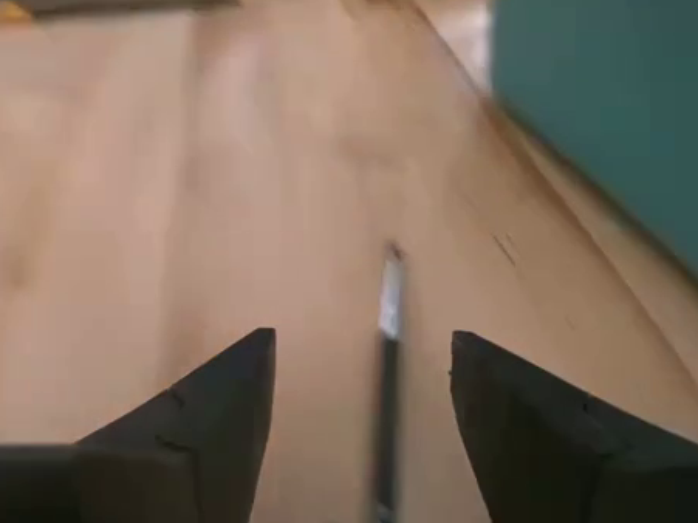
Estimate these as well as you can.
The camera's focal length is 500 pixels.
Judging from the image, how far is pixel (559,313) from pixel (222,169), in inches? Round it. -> approx 5 inches
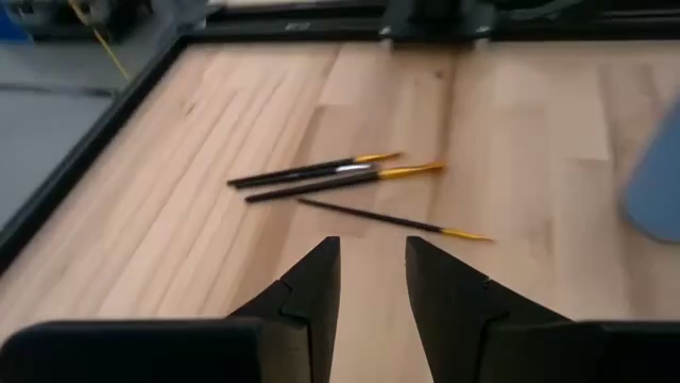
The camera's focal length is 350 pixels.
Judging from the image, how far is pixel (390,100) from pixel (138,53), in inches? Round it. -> approx 100 inches
